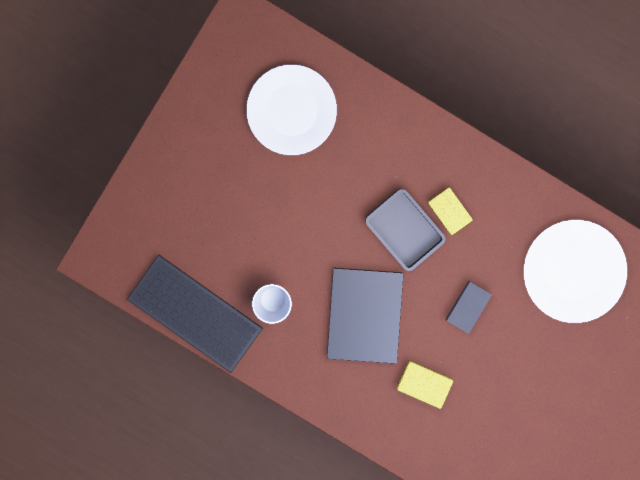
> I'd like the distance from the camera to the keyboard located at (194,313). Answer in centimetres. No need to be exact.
333 cm
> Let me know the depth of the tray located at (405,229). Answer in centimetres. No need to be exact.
333 cm
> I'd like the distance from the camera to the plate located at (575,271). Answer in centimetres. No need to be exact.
334 cm
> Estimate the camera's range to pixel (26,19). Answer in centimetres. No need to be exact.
396 cm
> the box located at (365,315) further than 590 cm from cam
nope
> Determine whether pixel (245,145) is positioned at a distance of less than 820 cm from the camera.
yep
